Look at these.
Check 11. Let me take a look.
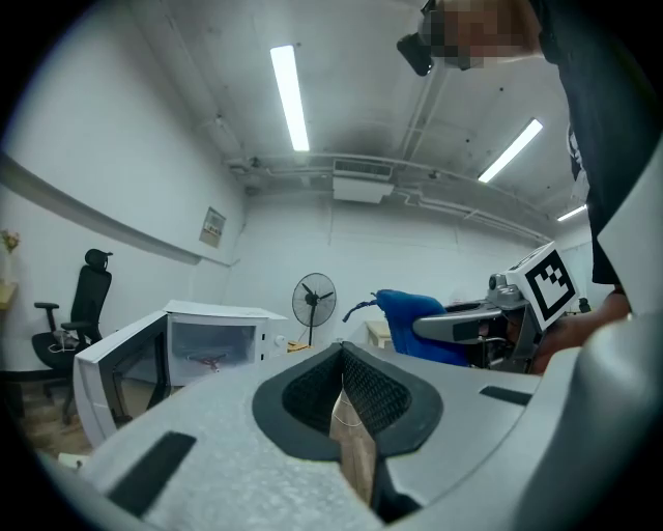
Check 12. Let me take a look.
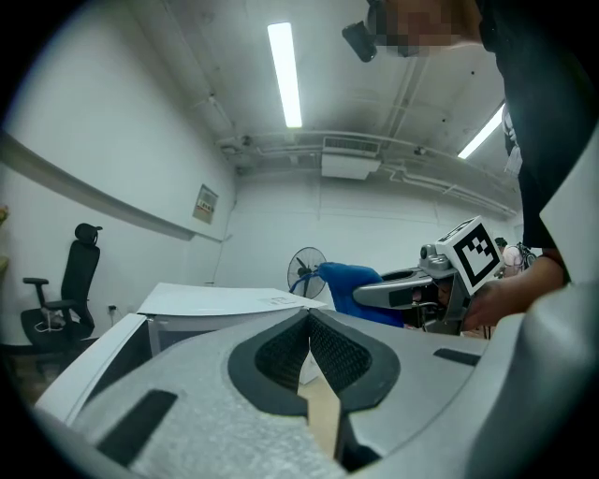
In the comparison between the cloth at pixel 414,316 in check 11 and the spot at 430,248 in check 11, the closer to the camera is the cloth at pixel 414,316 in check 11.
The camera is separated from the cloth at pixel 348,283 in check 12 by 0.19 m.
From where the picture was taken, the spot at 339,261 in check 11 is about 2.67 m away.
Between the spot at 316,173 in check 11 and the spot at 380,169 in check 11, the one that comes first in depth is the spot at 380,169 in check 11.
